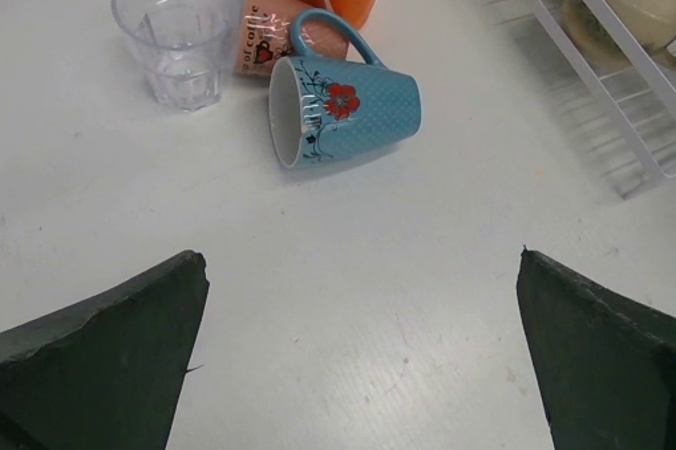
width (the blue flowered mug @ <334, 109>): 10.1 centimetres.
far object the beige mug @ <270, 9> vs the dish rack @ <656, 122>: The dish rack.
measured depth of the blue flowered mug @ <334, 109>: 36.1 centimetres.
